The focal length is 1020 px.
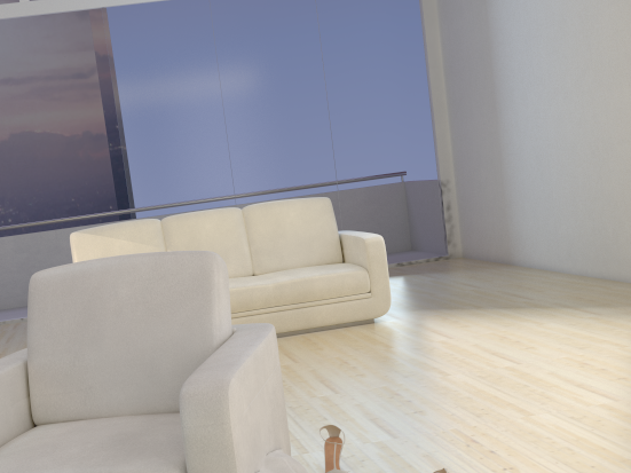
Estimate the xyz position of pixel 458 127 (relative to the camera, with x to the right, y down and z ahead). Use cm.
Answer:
(133, -101, 979)

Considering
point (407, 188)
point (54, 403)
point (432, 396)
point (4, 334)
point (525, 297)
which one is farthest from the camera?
point (407, 188)

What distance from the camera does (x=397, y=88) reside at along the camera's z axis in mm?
9942

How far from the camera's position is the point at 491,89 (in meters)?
8.95

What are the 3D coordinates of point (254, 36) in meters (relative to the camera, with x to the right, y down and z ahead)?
(-0.57, -1.86, 9.62)

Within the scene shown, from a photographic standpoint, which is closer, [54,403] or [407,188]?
[54,403]

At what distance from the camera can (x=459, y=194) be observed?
9.97m

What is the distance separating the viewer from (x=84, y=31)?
16.0m

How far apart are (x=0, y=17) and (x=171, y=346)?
6.90 metres

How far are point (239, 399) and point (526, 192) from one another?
20.8 feet

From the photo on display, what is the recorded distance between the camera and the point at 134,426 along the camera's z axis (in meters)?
2.83

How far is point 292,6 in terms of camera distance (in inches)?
381

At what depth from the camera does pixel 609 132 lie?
715 centimetres

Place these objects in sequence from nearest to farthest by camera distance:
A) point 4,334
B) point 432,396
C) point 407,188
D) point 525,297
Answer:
point 432,396 → point 525,297 → point 4,334 → point 407,188

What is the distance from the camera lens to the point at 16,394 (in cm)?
301

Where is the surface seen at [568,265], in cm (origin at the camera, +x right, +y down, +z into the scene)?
(191, 23, 797)

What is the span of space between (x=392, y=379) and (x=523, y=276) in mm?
3470

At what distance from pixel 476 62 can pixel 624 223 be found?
2618mm

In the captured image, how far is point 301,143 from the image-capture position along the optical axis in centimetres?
976

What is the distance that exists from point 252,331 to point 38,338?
67 centimetres

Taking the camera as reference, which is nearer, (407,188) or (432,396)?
(432,396)

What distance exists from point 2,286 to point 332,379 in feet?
20.1
